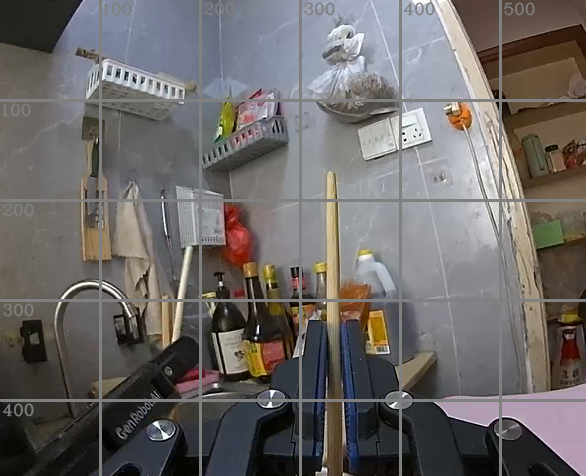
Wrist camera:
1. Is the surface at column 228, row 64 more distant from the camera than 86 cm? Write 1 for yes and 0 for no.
1
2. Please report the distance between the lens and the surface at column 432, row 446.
about 5.8 cm
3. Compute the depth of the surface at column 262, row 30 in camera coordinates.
about 104.6 cm
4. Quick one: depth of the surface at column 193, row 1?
about 109.0 cm
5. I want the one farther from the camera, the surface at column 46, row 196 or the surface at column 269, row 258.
the surface at column 269, row 258
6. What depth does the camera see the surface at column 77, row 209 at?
about 68.2 cm
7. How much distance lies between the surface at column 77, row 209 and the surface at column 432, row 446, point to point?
about 81.1 cm
